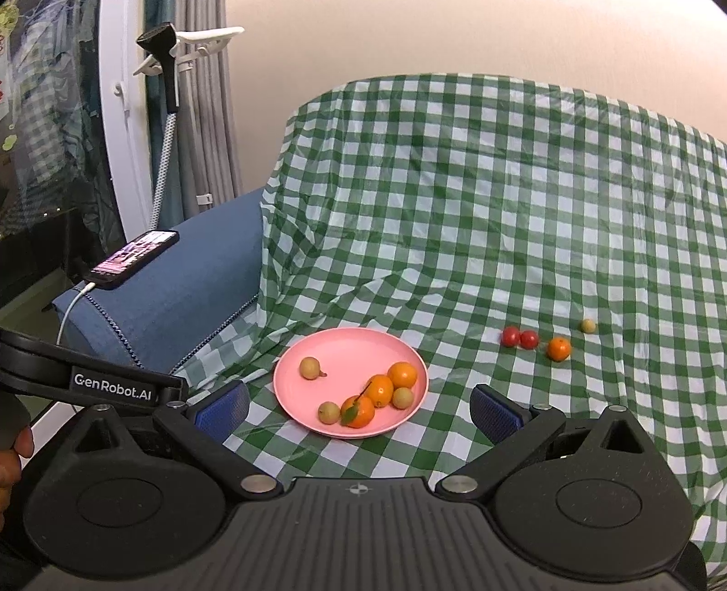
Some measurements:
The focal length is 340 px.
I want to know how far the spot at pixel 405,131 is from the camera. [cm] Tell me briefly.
Somewhere near 70.6 centimetres.
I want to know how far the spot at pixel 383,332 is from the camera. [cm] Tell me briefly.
Somewhere near 54.6 centimetres.
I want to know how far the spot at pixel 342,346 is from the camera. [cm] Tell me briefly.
Somewhere near 50.3 centimetres.
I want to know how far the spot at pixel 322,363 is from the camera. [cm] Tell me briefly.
Somewhere near 47.2 centimetres.
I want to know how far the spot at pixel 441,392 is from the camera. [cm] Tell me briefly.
Somewhere near 43.3 centimetres.
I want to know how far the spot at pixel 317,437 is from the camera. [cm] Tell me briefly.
Somewhere near 37.2 centimetres.
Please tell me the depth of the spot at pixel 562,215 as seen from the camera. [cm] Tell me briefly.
Roughly 61.4 centimetres.
